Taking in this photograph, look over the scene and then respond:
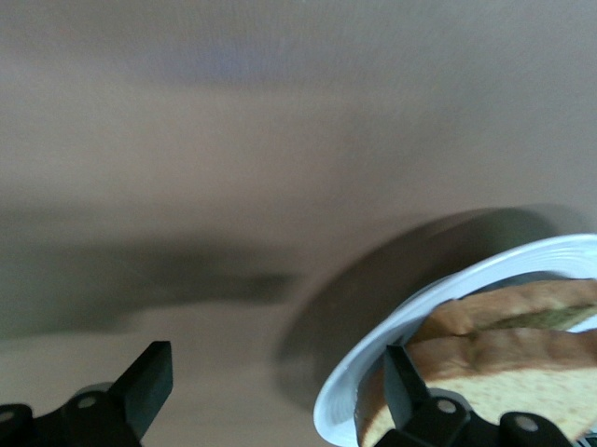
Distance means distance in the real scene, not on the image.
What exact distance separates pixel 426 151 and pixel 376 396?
12.3 centimetres

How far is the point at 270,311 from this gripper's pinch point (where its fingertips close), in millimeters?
34

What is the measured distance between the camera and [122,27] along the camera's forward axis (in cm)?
9.8

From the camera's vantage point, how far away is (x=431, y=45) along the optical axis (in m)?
0.13

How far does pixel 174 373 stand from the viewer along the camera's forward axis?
0.667ft

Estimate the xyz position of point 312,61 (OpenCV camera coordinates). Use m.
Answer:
(0.003, -0.054, 0.118)

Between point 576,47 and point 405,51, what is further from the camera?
point 576,47

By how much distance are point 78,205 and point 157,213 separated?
0.03 meters

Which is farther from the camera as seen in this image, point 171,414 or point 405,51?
point 171,414

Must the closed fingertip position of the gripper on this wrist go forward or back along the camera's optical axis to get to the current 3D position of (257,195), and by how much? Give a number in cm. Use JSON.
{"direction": "back", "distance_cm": 2.0}

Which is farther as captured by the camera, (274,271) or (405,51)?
(274,271)

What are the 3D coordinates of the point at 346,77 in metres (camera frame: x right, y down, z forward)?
(0.016, -0.052, 0.125)

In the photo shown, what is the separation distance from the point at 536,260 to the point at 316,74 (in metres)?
0.15

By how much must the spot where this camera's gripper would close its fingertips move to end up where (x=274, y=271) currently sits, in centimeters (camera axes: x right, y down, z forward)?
(-0.3, -4.1, 1.1)

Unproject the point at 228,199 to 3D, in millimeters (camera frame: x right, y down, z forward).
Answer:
(-29, -11, 142)

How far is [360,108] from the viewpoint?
0.439ft

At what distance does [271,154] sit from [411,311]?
0.333 ft

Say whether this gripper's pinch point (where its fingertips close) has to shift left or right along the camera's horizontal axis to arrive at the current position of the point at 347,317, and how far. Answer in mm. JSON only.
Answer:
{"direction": "right", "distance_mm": 38}

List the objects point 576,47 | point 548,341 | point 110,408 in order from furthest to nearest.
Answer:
point 548,341 → point 576,47 → point 110,408

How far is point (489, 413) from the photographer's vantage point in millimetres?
184

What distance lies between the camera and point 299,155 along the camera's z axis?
13.9cm

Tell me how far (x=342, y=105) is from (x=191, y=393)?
0.19 meters

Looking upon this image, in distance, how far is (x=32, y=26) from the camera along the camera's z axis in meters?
0.09

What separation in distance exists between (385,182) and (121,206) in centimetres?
10.7

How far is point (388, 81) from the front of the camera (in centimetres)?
13.0

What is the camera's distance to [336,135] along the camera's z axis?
0.453ft

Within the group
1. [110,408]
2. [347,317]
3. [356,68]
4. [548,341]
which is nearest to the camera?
[110,408]
